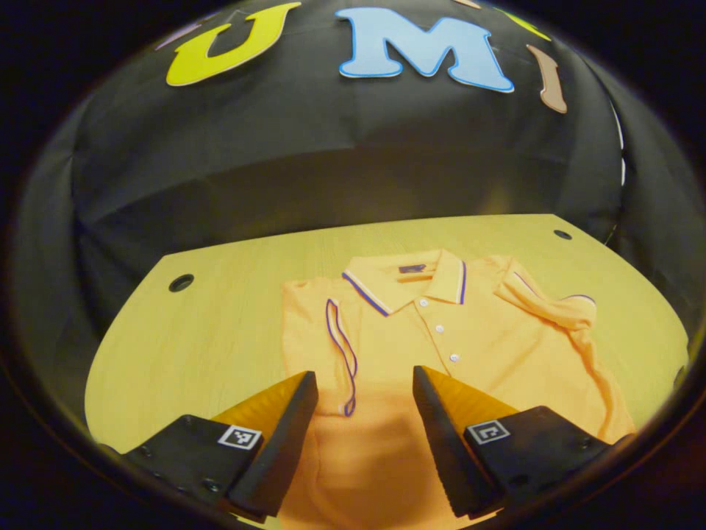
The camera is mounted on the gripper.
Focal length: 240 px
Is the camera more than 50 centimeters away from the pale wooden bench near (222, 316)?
Nope
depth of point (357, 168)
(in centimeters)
Roughly 43.4 centimeters
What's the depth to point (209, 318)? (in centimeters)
Roughly 27.9 centimeters
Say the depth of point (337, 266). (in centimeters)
Roughly 37.2 centimeters
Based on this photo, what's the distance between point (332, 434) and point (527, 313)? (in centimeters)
Roughly 26.5 centimeters
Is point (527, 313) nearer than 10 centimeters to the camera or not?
Nope
